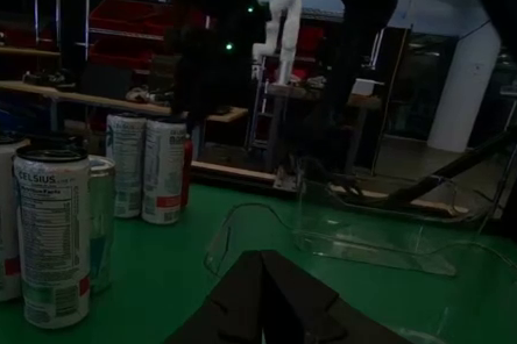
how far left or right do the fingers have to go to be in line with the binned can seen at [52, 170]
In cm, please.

left: 13.9

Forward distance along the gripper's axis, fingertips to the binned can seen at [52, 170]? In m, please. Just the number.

0.177

